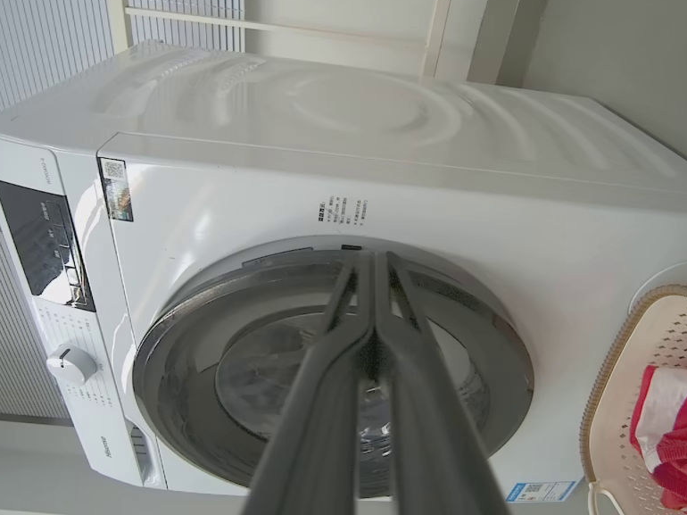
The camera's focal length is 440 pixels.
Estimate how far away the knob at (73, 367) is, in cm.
61.4
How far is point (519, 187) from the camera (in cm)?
47.3
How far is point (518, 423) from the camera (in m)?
0.59
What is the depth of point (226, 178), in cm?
44.3
